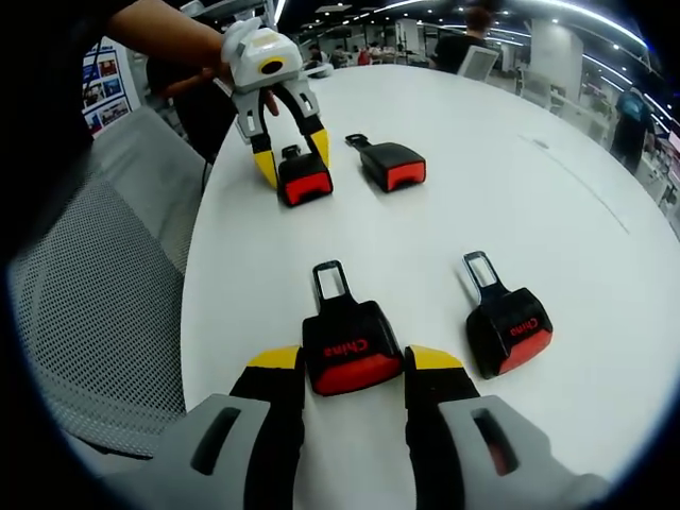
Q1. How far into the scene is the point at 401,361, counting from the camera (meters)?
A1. Roughly 0.107 m.

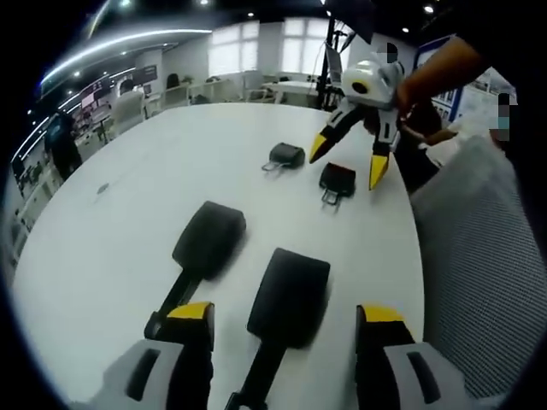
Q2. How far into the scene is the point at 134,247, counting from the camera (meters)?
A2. Roughly 0.174 m.

